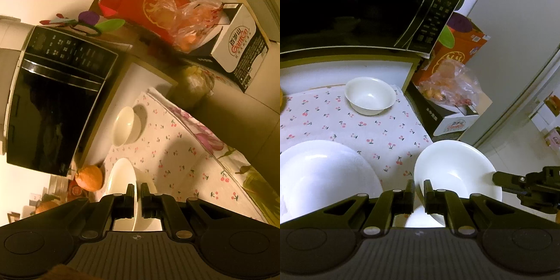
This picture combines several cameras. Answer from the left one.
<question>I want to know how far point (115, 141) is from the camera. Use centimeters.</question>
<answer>about 42.9 cm</answer>
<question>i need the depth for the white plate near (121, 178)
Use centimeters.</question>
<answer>about 18.4 cm</answer>
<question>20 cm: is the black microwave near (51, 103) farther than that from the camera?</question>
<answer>yes</answer>
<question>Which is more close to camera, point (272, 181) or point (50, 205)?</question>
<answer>point (272, 181)</answer>
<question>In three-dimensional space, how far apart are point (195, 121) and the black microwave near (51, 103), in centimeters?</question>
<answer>about 33.7 cm</answer>
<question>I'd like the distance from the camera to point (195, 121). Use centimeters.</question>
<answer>about 28.4 cm</answer>
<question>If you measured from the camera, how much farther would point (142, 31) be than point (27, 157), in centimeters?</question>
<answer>about 7.3 cm</answer>
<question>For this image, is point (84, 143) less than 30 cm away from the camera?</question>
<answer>no</answer>
